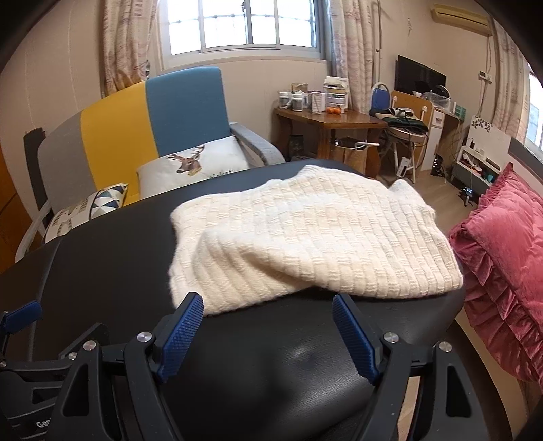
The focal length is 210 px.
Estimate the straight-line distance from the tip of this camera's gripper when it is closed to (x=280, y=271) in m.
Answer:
0.107

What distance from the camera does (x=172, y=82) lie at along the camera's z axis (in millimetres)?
714

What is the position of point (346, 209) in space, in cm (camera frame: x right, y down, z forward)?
(13.6, -4.8, 33.6)

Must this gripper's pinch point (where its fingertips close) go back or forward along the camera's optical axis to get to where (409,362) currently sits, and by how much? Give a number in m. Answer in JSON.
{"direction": "back", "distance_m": 0.076}

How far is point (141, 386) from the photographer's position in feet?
0.150

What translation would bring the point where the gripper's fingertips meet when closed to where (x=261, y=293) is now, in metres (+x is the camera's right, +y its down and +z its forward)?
(-0.007, 0.031, 0.114)

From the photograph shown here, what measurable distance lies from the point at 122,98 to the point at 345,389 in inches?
48.06

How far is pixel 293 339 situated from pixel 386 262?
6.31 inches

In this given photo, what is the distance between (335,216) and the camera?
0.323 meters

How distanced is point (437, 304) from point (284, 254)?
0.799 ft

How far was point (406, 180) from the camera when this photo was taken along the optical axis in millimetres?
1505

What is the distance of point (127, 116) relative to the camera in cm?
69.3

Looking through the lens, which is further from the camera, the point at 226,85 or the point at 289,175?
the point at 226,85

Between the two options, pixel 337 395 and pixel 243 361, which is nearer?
pixel 337 395

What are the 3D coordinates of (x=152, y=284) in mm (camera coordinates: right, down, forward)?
(-179, 73, 288)

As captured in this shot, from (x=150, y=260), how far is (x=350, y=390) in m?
0.354

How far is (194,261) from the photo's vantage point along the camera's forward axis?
269 mm

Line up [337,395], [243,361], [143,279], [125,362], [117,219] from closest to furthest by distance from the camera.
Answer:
[125,362]
[337,395]
[243,361]
[143,279]
[117,219]

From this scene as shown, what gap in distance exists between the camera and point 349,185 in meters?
0.384

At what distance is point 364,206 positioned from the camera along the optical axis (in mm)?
348

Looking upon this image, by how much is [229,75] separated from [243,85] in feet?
0.372

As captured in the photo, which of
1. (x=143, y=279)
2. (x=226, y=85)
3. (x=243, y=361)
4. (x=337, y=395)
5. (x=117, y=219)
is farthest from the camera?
(x=226, y=85)

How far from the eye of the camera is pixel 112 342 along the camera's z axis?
212mm

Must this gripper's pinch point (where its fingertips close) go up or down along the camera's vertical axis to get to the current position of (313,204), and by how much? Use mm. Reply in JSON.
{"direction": "up", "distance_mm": 92}

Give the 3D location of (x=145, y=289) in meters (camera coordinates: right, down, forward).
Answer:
(-0.189, 0.081, 0.281)

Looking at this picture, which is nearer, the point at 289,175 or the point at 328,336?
the point at 328,336

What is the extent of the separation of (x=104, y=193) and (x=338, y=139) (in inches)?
50.24
